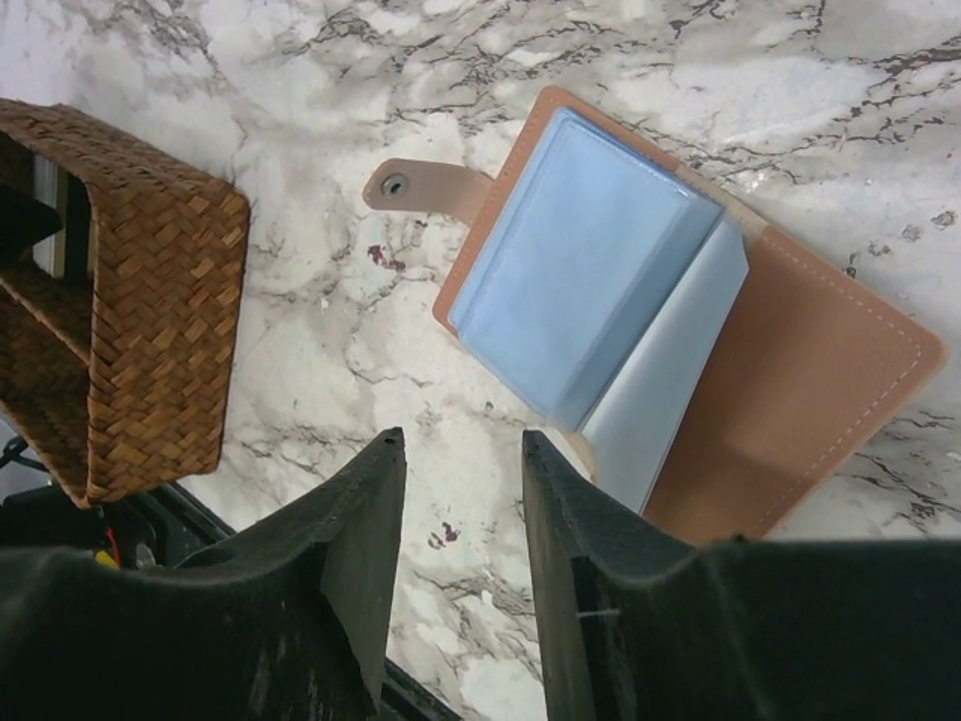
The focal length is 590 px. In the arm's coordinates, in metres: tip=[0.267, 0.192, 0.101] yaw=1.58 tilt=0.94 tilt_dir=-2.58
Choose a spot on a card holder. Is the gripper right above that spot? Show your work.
Card holder: at (816, 361)
Spot straight below the gripper: (600, 396)
Error right in the image ≈ 0.070 m
Error up in the image ≈ 0.017 m
Image right, in the arm's axes = (cos(yaw), sin(yaw)) = (cos(1.58), sin(1.58)) = (-0.009, 1.000)
Image up, in the arm's axes = (-sin(yaw), cos(yaw)) = (-1.000, -0.009)
Move = error right × image right + error up × image up = 0.070 × (-0.009, 1.000) + 0.017 × (-1.000, -0.009) = (-0.018, 0.070) m
Goal = tip + move = (0.267, 0.192) + (-0.018, 0.070) = (0.249, 0.262) m
Distance to move = √((-0.018)² + 0.070²) = 0.072 m
Lined up (within 0.02 m)? 0.072 ≥ 0.02, so no
